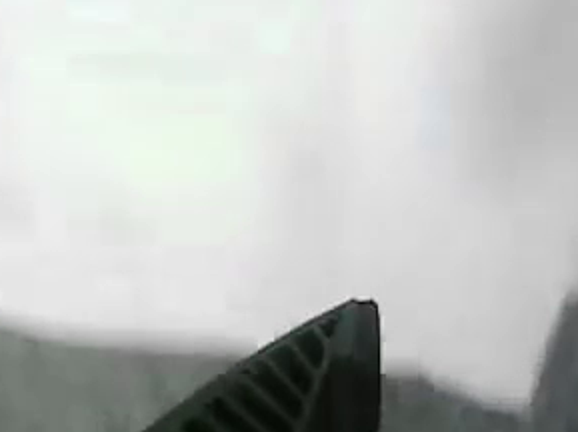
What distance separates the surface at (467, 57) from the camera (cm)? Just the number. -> 15.8
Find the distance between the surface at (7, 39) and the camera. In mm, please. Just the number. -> 171
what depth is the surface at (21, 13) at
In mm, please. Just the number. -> 169
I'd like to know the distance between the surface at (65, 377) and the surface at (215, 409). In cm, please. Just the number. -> 10.0
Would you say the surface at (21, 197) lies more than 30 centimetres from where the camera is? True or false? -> False.
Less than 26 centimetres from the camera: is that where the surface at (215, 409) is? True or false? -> True.
